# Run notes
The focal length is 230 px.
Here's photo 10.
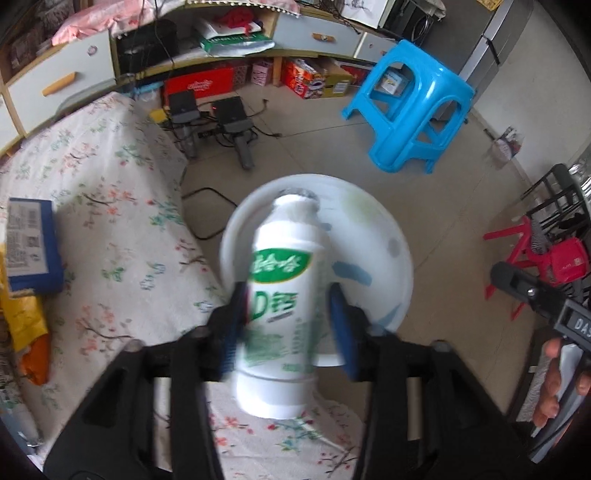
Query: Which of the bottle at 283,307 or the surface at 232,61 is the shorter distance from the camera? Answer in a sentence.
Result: It's the bottle at 283,307.
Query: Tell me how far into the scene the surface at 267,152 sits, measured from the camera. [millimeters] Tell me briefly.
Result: Roughly 669 millimeters.
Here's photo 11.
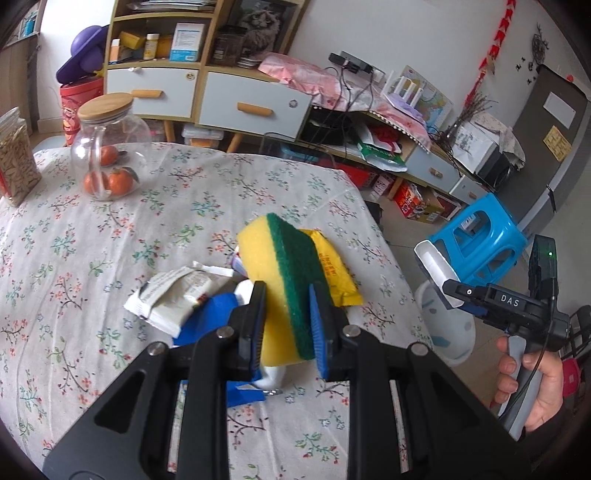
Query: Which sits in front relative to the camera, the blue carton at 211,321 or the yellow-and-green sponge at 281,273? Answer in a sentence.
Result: The nearer one is the yellow-and-green sponge.
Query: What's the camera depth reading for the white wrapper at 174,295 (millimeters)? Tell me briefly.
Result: 185 millimeters or so.
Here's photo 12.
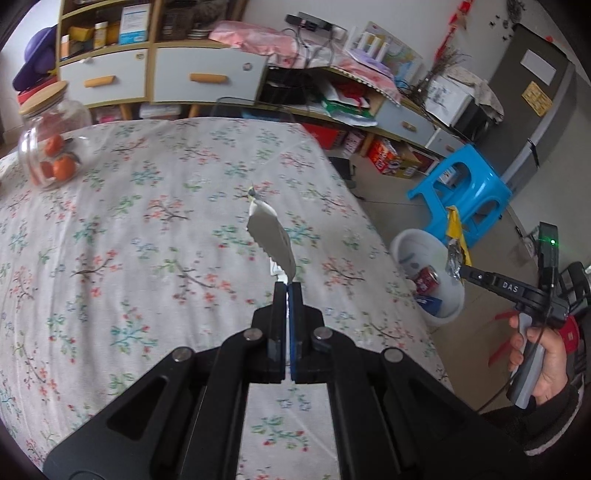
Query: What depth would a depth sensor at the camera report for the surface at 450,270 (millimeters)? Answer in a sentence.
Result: Its depth is about 262 millimeters.
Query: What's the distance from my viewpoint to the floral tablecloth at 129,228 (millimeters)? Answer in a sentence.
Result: It's 204 millimeters away.
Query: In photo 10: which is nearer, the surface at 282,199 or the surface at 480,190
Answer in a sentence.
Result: The nearer one is the surface at 282,199.
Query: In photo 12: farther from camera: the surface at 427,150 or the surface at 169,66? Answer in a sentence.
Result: The surface at 427,150 is further away.
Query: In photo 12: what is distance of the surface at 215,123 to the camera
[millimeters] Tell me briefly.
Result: Roughly 361 millimeters.
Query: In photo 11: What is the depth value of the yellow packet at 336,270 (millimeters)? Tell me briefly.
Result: Roughly 283 millimeters from the viewpoint.
